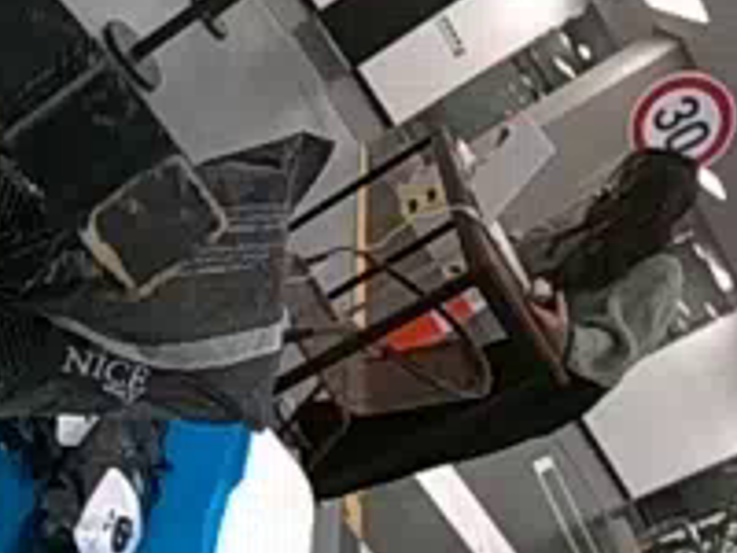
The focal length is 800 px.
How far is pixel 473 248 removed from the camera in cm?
178.9

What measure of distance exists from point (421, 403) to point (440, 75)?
570.0 cm

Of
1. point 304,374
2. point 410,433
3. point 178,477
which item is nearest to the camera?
point 178,477

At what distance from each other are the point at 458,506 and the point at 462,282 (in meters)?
2.538

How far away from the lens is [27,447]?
1.546 feet

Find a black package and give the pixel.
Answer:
[186,337]

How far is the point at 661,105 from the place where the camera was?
350.8cm

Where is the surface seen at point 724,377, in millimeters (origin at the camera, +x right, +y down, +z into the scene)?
(3102, 894, 7346)

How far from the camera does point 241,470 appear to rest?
0.565 meters

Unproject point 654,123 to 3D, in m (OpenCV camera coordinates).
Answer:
(1.217, -0.660, 3.561)

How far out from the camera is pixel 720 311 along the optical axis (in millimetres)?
7372

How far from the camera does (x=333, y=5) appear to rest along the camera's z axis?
7.352 m

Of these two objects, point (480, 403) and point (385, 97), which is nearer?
point (480, 403)

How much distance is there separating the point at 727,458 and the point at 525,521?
333.6 centimetres

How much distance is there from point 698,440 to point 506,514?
137.14 inches

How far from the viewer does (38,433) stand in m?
0.484

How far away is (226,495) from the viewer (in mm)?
535

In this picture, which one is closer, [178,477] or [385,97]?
[178,477]
